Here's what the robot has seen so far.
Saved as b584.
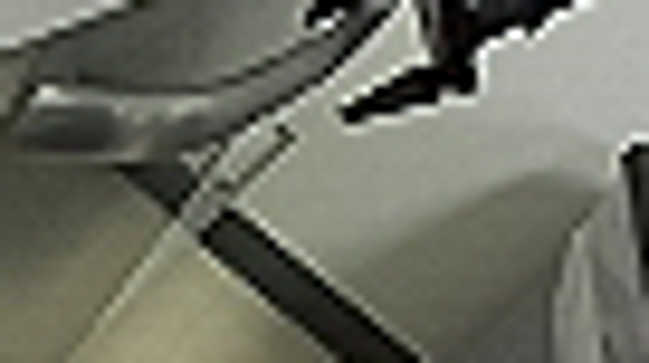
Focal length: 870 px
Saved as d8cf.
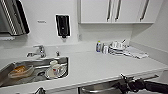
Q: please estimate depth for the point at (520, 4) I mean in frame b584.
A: The scene depth at the point at (520, 4) is 60.7 cm.
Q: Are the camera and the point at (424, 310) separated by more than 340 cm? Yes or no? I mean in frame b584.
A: no
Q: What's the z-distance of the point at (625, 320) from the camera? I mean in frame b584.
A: The image puts the point at (625, 320) at a depth of 97.9 cm.
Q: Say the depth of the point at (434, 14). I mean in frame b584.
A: The scene depth at the point at (434, 14) is 61.5 cm.
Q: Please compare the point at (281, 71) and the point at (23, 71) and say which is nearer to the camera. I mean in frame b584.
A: Between the point at (281, 71) and the point at (23, 71), the one that comes first in depth is the point at (23, 71).
